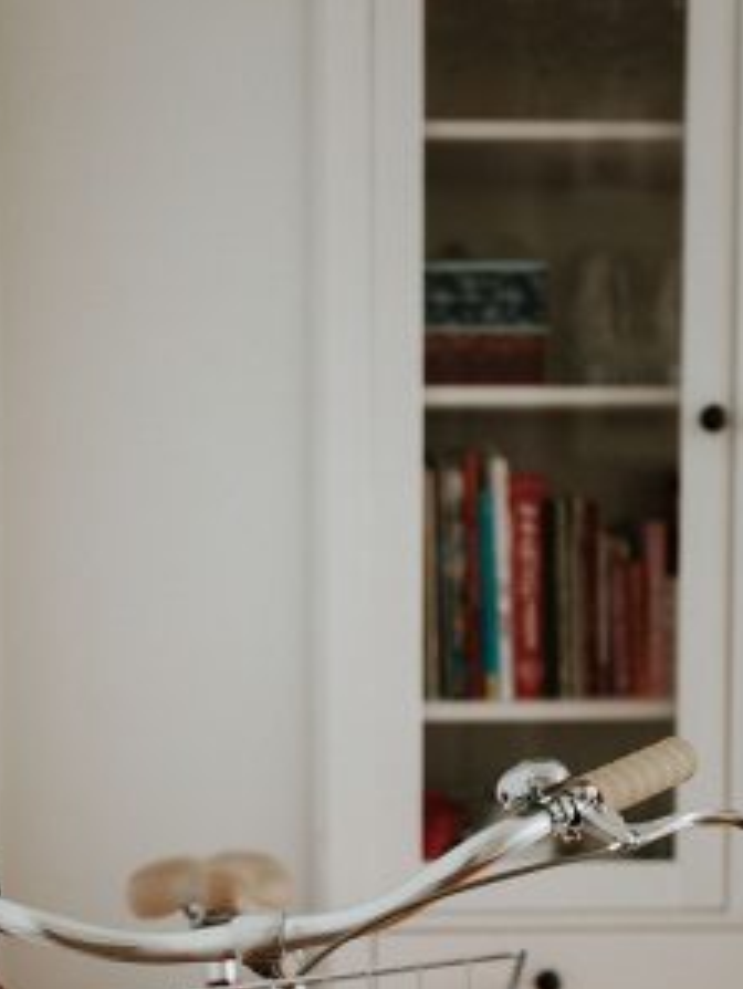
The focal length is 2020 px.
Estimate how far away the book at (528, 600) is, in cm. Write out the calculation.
Edge pixels: (528, 474), (528, 699)
Real size ≈ 26.2 cm
Size in pixels = 699 - 474 = 225 px
Distance = focal length · real size / size in pixels = 2020 · 26.2 / 225 = 235.2 cm
